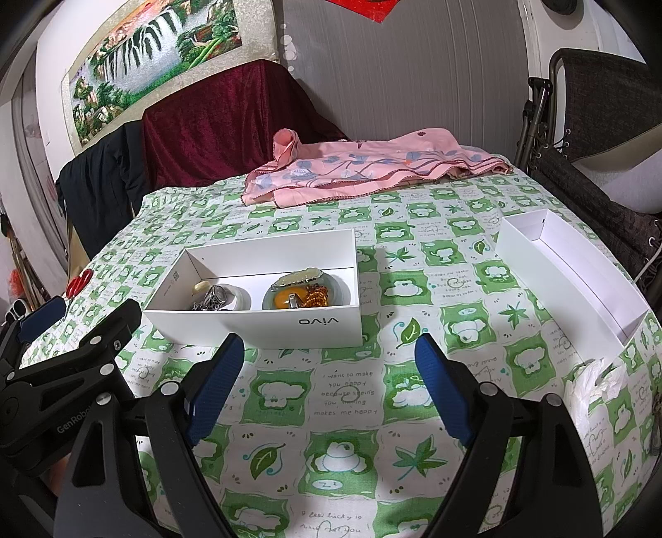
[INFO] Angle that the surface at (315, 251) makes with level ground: 87°
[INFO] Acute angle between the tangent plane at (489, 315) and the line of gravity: 90°
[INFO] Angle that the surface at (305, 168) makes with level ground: 12°
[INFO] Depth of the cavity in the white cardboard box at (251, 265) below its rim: 0.040m
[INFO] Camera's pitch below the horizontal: 39°
